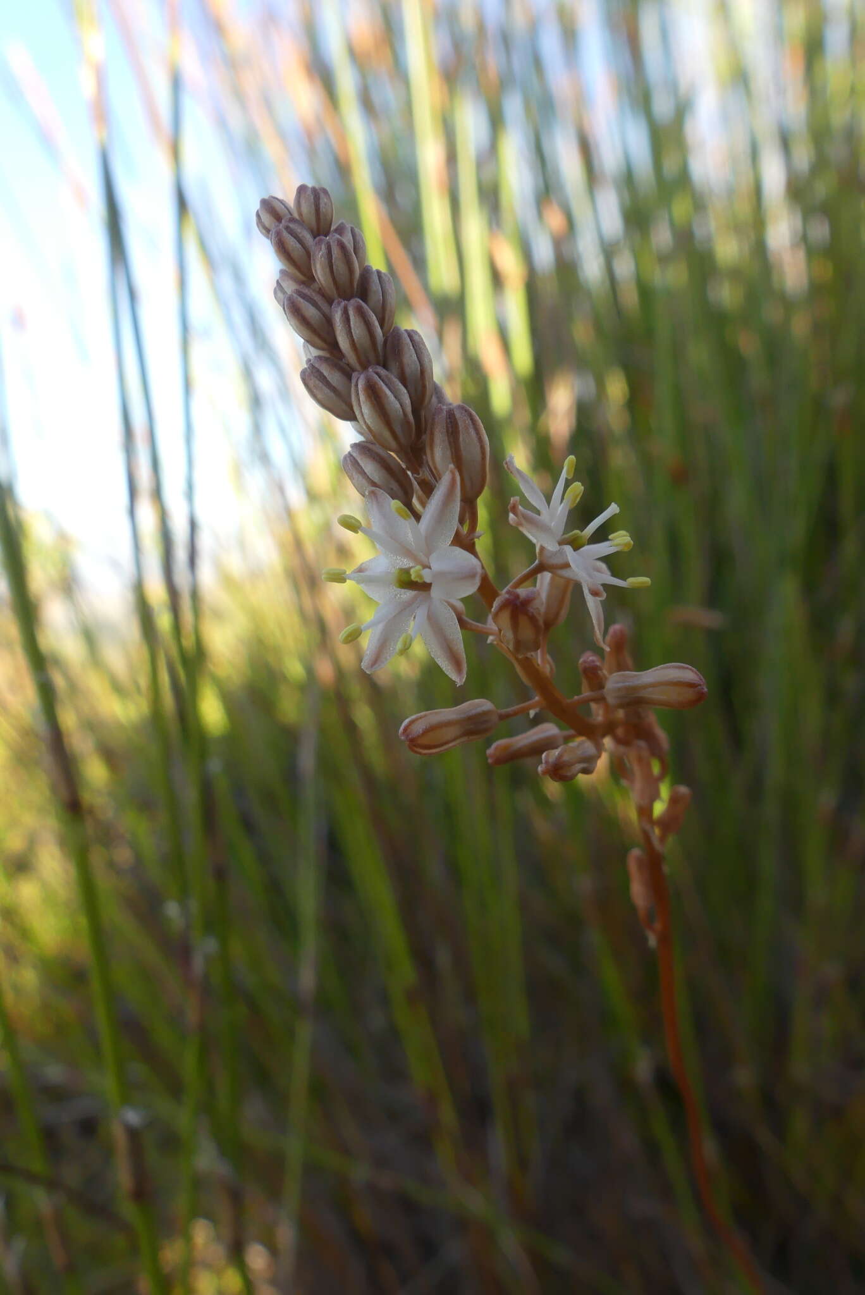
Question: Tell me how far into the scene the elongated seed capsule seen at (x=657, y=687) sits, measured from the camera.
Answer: 11 cm

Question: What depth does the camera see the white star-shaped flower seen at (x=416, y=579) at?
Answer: 11 cm

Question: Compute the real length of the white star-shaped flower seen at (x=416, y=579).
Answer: 2 cm

